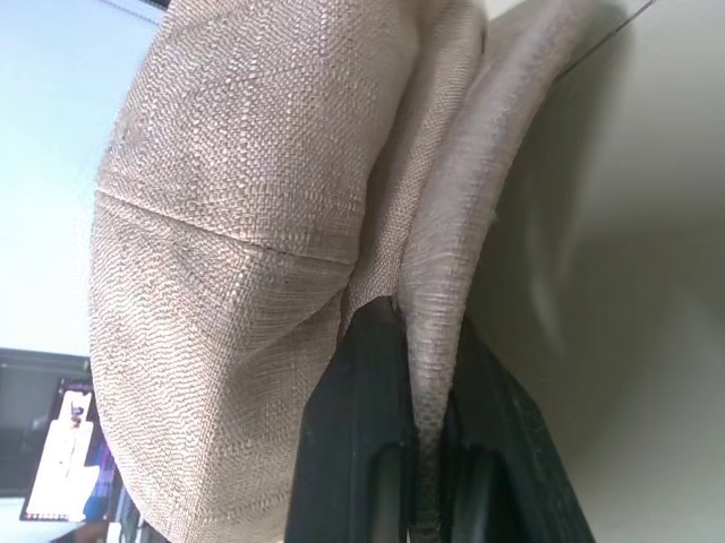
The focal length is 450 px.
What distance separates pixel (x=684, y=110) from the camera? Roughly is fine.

about 84 mm

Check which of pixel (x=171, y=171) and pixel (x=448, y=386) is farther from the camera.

pixel (x=171, y=171)

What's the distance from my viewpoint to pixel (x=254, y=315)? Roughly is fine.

about 78 mm

